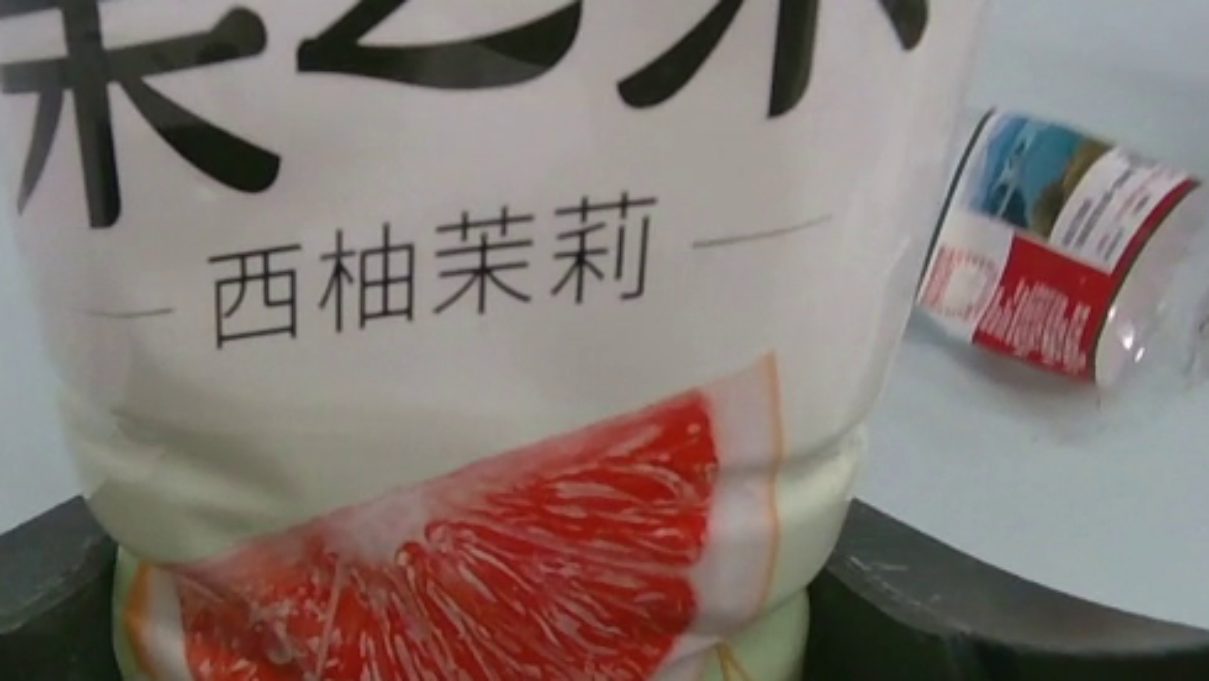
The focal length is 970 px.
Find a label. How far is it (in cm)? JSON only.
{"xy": [1054, 213], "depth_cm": 29.7}
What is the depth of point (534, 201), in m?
0.065
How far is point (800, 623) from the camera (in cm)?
8.3
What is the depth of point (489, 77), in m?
0.062
